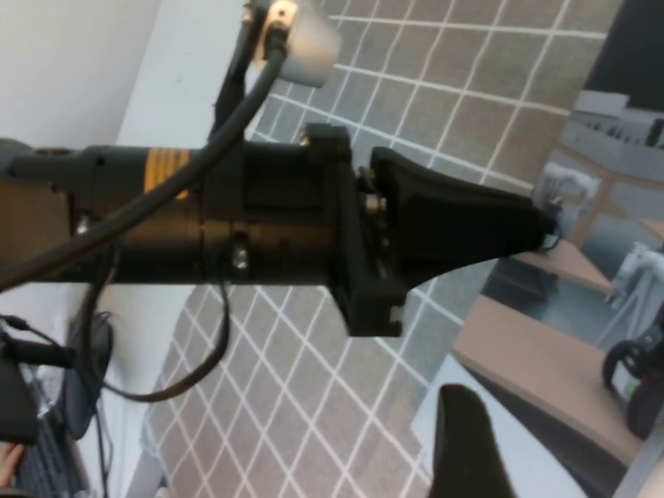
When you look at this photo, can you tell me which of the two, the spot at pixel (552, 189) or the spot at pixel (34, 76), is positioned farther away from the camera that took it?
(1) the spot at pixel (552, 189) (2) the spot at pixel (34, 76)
2
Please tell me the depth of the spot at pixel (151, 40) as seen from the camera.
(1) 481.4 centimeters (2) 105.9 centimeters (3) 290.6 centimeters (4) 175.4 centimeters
2
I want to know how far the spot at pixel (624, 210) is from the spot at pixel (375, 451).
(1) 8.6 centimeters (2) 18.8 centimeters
2
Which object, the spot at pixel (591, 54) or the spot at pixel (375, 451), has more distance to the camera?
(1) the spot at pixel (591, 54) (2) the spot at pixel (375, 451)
2
